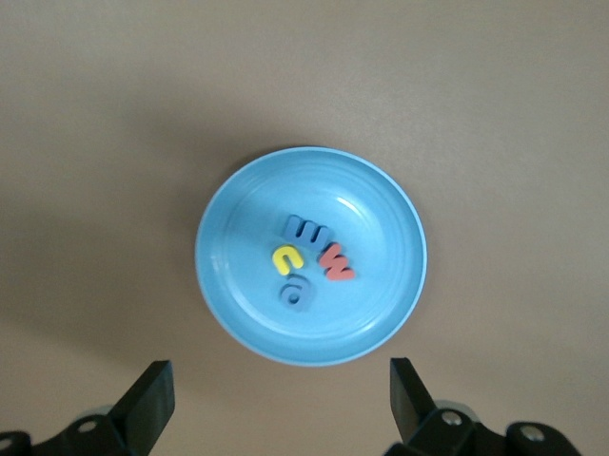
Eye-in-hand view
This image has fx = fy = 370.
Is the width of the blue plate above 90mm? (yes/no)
yes
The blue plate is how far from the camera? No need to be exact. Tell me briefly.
343mm.
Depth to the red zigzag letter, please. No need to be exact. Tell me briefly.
Estimated at 326mm.
